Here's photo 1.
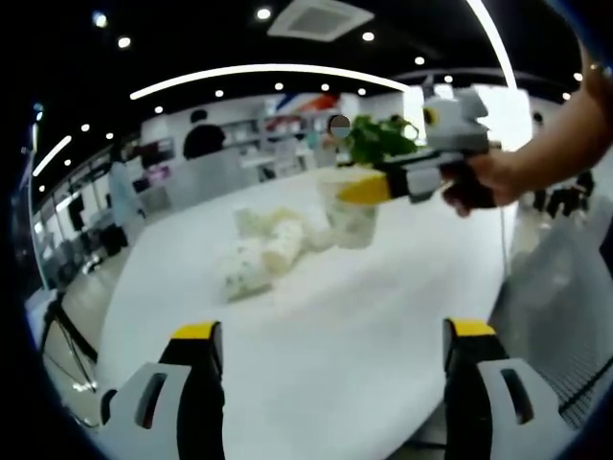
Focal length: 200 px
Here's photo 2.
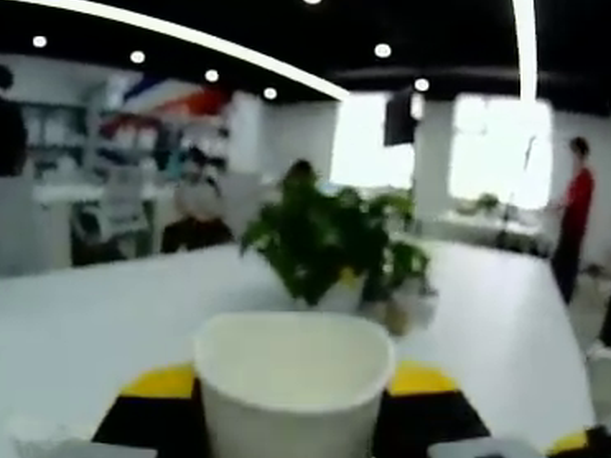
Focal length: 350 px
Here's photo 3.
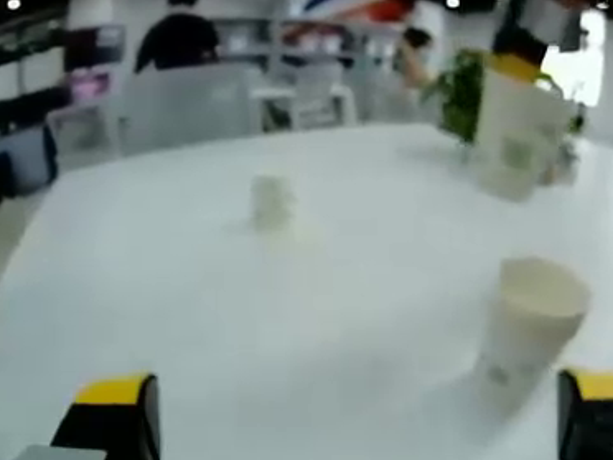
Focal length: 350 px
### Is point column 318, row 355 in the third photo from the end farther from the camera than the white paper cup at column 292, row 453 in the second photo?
yes

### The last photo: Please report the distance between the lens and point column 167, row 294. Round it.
37 cm

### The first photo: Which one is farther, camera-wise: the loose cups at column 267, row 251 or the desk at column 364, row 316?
the loose cups

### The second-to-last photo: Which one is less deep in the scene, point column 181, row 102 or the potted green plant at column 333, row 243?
the potted green plant at column 333, row 243

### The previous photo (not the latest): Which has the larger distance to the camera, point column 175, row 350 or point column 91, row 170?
point column 91, row 170

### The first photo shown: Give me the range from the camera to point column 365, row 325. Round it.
24 cm

